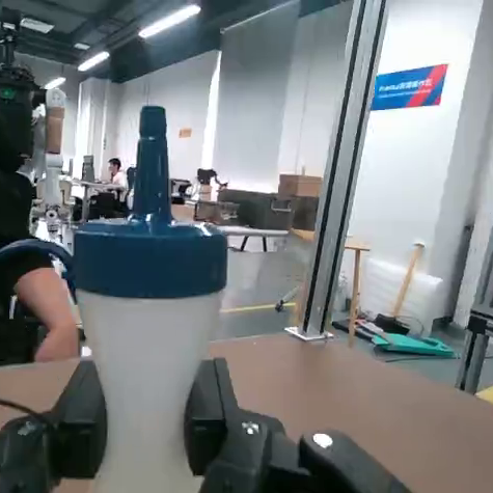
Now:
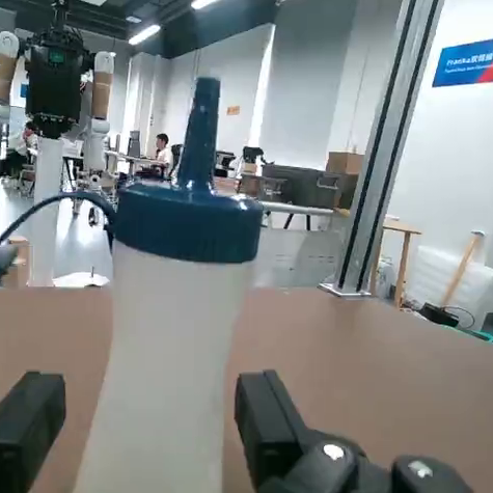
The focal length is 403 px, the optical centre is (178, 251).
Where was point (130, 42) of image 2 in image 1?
[79, 68]
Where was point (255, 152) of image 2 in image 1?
[209, 174]
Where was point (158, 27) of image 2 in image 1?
[107, 54]
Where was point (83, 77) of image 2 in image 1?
[35, 112]
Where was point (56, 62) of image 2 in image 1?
[7, 99]
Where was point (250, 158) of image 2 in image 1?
[205, 180]
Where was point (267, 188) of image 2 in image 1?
[224, 213]
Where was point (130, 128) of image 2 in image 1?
[83, 152]
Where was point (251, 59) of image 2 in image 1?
[200, 83]
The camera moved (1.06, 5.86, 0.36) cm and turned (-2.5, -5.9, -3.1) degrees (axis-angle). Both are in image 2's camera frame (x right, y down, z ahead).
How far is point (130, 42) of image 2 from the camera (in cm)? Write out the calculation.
Match in image 1: (79, 68)
Lens distortion: small
Corrected for the turn = (79, 68) rotated by (2.5, 5.9, 3.1) degrees = (131, 46)
Shift in y = 46 - 42 = 4 px, too small to triangulate
Depth: about 608.9 cm
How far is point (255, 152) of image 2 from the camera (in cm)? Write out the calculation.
Match in image 1: (209, 174)
Lens distortion: small
Corrected for the turn = (209, 174) rotated by (2.5, 5.9, 3.1) degrees = (256, 157)
Shift in y = 157 - 152 = 5 px, too small to triangulate
Depth: about 468.8 cm
